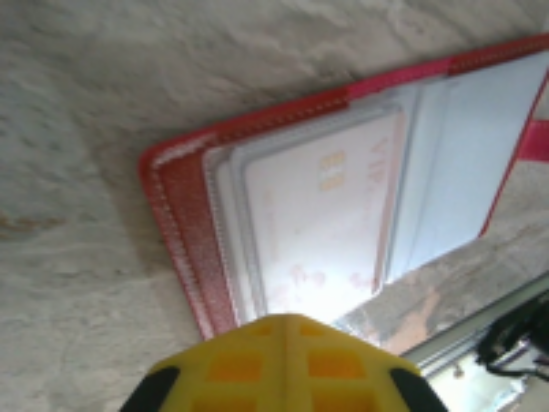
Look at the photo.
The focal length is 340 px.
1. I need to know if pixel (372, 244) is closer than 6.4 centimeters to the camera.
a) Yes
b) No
b
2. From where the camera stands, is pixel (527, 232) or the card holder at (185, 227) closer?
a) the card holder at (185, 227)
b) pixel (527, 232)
a
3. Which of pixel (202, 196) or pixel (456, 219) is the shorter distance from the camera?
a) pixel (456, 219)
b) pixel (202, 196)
b
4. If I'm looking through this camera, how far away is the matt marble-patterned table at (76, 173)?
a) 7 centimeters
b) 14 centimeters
a
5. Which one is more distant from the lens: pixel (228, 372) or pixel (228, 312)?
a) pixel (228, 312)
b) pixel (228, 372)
a
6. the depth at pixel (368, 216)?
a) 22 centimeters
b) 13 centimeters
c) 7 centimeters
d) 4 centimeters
b
